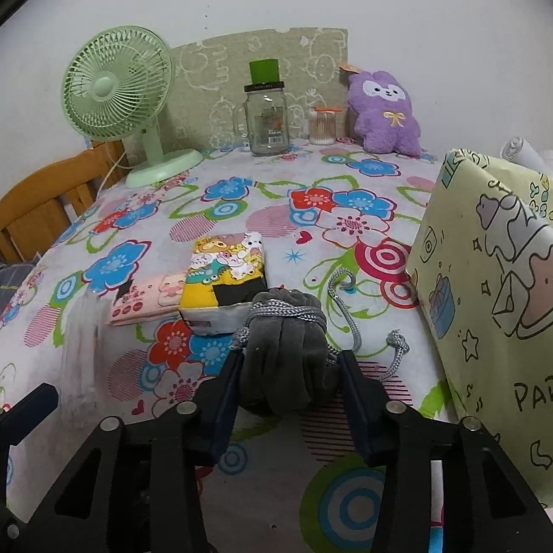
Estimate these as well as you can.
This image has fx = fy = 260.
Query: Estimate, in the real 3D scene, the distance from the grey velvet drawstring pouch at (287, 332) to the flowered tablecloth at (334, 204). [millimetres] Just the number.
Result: 198
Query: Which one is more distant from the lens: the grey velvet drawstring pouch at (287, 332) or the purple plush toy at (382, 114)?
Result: purple plush toy
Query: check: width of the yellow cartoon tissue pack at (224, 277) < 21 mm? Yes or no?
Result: No.
